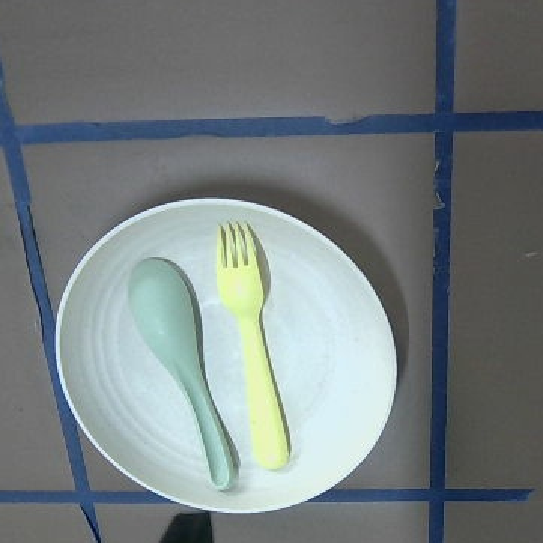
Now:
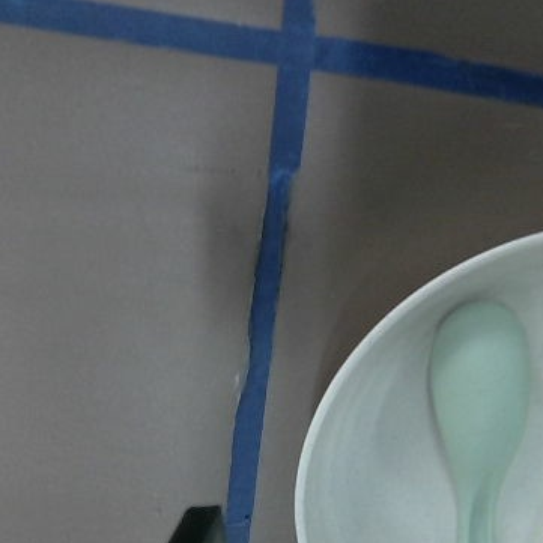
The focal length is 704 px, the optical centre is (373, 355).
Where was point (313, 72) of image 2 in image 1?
[22, 146]
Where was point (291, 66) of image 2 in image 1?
[9, 145]
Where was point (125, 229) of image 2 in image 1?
out of view
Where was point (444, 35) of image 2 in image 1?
[80, 113]
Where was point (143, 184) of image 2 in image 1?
out of view
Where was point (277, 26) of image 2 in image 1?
out of view
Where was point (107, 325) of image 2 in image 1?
out of view
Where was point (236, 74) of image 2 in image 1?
out of view
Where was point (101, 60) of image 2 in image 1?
out of view
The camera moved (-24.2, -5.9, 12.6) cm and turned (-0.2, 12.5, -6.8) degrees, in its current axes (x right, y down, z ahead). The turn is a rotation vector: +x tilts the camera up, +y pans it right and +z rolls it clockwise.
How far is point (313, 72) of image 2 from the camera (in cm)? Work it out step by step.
In image 1: (22, 146)
Lens distortion: small
Without the rotation = (22, 146) rotated by (0.2, -12.5, 6.8) degrees = (-163, 56)
Parallax in x = -163 - 313 = -476 px
Pixels from centre = -163 - 373 = -536 px
Depth = (focal length * move right - pixels from centre * move ahead) / parallax = (704 * (-24.2) - (-536) * 12.6) / (-476) = (-17036.8 - (-6753.6)) / (-476) = -10283.2 / (-476) = 21.6 cm
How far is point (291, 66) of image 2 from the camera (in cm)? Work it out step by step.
In image 1: (9, 145)
Lens distortion: small
Without the rotation = (9, 145) rotated by (0.2, -12.5, 6.8) degrees = (-180, 52)
Parallax in x = -180 - 291 = -471 px
Pixels from centre = -180 - 373 = -553 px
Depth = (focal length * move right - pixels from centre * move ahead) / parallax = (704 * (-24.2) - (-553) * 12.6) / (-471) = (-17036.8 - (-6967.8)) / (-471) = -10069 / (-471) = 21.4 cm
